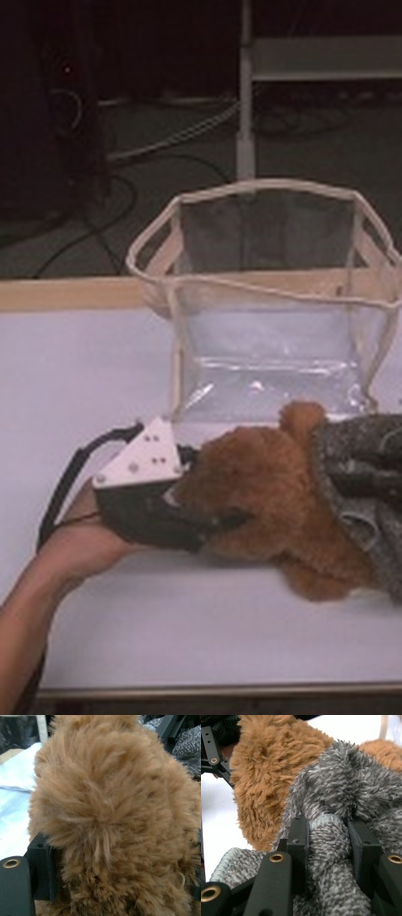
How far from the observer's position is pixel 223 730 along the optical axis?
0.198 metres

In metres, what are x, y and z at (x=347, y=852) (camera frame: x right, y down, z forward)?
(0.021, 0.017, 0.080)

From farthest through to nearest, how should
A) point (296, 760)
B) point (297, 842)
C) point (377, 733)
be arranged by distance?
point (377, 733)
point (296, 760)
point (297, 842)

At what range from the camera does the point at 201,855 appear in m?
0.556

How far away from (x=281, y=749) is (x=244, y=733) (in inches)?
1.41

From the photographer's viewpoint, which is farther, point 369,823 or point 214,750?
point 214,750

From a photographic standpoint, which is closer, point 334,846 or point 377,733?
point 334,846

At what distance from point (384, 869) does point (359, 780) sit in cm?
4.6

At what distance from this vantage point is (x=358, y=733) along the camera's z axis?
43.4cm

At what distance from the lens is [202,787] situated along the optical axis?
1.375 feet

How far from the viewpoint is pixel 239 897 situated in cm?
6.3

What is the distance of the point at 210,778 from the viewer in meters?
0.438

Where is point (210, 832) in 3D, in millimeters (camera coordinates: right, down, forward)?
(-156, 30, 317)

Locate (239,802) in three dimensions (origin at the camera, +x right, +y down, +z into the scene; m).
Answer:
(-0.054, -0.011, 0.162)

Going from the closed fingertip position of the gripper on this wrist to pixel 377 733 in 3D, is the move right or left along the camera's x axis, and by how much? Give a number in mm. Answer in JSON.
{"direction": "right", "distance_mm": 164}

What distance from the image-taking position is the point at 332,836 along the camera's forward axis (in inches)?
3.17

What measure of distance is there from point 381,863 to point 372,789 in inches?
1.52

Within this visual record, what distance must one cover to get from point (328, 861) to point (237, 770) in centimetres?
12.0

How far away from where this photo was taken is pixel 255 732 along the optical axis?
14.9 cm

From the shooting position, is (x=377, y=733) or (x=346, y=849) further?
(x=377, y=733)

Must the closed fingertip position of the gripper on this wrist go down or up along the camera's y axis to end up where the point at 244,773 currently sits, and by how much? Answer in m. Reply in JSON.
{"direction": "up", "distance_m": 0.041}

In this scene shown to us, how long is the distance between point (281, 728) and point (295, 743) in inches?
0.71

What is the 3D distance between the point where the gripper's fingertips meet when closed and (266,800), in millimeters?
60

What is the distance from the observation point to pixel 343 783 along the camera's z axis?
8.7cm

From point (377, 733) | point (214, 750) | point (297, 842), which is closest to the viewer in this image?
point (297, 842)

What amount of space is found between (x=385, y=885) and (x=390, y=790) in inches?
1.89

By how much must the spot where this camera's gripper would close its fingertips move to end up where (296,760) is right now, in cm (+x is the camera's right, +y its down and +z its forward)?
(-1.6, -5.1, 3.5)
